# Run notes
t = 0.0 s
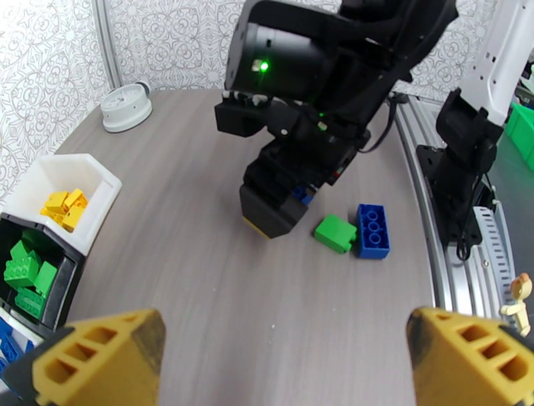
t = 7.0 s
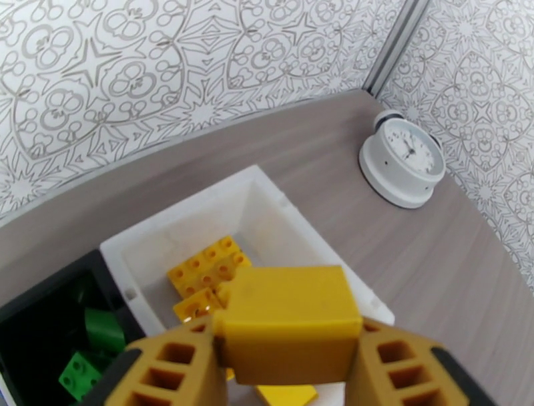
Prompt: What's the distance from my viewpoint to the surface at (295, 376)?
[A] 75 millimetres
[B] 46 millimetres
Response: A

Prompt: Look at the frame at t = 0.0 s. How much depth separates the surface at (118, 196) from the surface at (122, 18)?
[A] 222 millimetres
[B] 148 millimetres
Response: B

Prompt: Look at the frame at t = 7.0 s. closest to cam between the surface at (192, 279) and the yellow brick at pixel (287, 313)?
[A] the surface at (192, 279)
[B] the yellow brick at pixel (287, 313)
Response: B

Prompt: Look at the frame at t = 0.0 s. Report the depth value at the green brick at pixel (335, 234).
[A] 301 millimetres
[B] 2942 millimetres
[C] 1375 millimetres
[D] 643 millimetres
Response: A

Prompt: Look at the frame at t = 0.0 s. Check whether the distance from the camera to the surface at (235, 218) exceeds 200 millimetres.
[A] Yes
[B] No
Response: A

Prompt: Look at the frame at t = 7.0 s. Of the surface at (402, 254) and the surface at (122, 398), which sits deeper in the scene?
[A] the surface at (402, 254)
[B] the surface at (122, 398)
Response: A

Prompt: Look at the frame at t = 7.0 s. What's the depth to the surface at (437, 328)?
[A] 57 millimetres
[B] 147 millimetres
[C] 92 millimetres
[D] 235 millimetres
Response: D

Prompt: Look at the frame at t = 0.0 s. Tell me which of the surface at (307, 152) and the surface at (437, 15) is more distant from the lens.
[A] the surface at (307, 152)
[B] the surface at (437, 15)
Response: A

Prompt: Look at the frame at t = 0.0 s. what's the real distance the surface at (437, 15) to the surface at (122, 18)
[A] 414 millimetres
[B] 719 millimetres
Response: B

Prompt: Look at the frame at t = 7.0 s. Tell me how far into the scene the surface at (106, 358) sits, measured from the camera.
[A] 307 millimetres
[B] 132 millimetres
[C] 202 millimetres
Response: B

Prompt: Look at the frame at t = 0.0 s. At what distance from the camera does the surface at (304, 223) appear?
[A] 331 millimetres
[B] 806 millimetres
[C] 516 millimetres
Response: A

